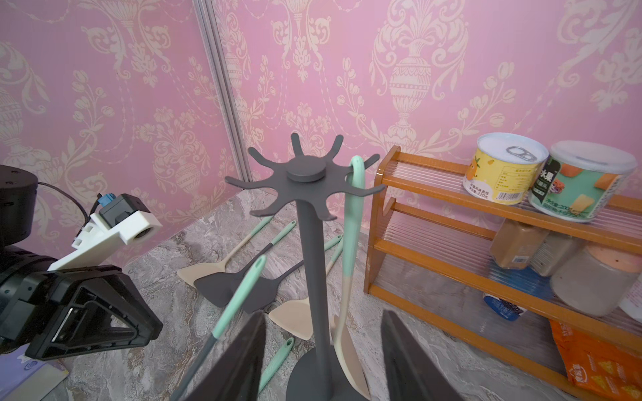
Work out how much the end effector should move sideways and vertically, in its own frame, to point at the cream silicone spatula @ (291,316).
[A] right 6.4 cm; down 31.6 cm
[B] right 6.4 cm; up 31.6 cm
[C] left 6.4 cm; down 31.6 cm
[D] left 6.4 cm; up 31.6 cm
C

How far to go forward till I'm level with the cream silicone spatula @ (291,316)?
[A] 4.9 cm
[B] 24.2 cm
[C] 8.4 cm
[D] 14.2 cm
B

